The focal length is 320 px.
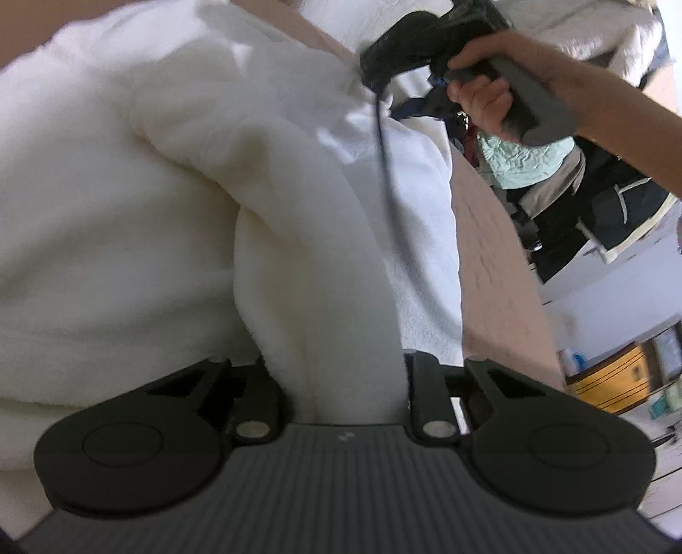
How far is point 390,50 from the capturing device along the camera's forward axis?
0.748ft

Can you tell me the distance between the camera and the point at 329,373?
0.083 m

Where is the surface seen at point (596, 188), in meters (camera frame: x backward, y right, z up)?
(-1.082, 1.165, 0.394)

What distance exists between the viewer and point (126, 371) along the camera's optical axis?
102 mm

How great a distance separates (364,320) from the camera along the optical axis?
8.9 cm

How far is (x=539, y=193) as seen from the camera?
1.212m

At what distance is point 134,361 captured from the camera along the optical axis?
106 mm

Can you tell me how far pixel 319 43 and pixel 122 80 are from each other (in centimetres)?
41.1

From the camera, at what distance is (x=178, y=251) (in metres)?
0.140

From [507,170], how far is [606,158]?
55.1 cm

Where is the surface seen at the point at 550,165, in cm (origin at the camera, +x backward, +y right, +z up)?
(-108.6, 87.4, 46.0)

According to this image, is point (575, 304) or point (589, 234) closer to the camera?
point (589, 234)

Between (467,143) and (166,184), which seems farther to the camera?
(467,143)

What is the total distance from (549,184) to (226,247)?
57.64 inches

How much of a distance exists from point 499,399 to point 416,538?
0.044m

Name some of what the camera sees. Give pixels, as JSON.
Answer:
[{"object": "narrow band", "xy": [342, 306]}]

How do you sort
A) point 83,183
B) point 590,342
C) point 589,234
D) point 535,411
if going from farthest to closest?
1. point 590,342
2. point 589,234
3. point 83,183
4. point 535,411

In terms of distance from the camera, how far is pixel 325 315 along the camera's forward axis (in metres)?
0.090
